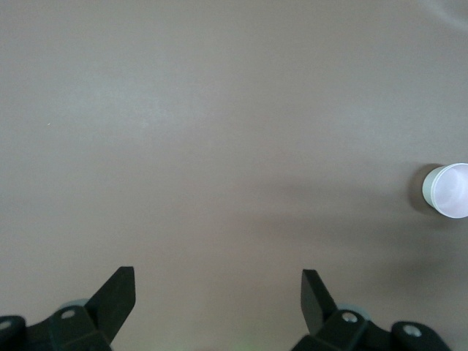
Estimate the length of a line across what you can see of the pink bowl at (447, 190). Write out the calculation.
Actual span ≈ 10.9 cm
Opposite edges: (444, 166), (444, 216)
Span in pixels = 216 − 166 = 50 px
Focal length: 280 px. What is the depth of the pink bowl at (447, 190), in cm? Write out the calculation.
Distance from the camera = focal length × actual span ÷ span in pixels = 280 × 10.9 ÷ 50 = 61.0 cm
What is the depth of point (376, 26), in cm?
60.4
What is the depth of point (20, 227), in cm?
63.5
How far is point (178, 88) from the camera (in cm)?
60.8
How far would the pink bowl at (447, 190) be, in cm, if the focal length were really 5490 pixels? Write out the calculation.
Distance from the camera = focal length × actual span ÷ span in pixels = 5490 × 10.9 ÷ 50 = 1196.8 cm
